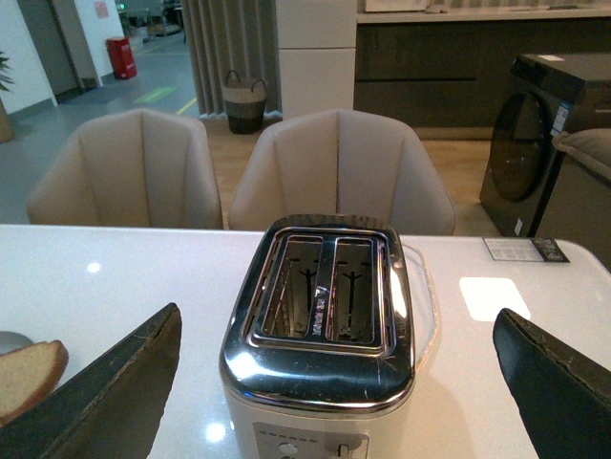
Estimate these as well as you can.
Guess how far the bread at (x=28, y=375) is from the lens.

411 millimetres

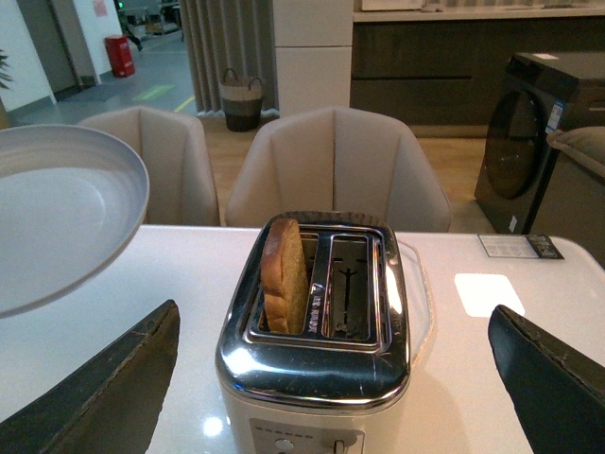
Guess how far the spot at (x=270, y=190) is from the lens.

891 millimetres

